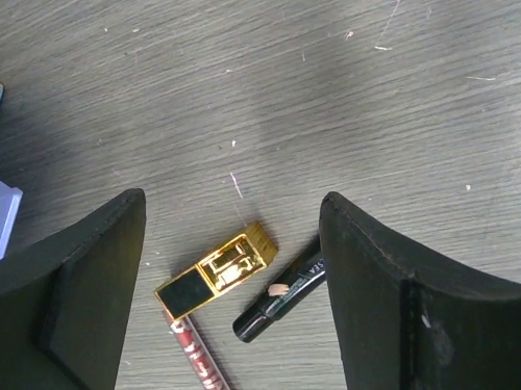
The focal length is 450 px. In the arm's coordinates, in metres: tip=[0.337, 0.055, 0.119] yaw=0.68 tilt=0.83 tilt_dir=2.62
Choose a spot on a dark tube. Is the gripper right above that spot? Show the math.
Dark tube: pixel (303, 275)
Spot straight below the gripper: (302, 158)
Error right in the image ~ 0.006 m
Error up in the image ~ -0.060 m
Image right, in the arm's axes = (cos(yaw), sin(yaw)) = (cos(0.68), sin(0.68)) = (0.778, 0.629)
Image up, in the arm's axes = (-sin(yaw), cos(yaw)) = (-0.629, 0.778)
Move = error right * image right + error up * image up = 0.006 * (0.778, 0.629) + (-0.060) * (-0.629, 0.778) = (0.042, -0.043) m
Target = tip + move = (0.337, 0.055) + (0.042, -0.043) = (0.379, 0.012) m
Length of the move = sqrt(0.042**2 + (-0.043)**2) = 0.060 m
Lined up (within 0.02 m)? 0.060 >= 0.02, so no
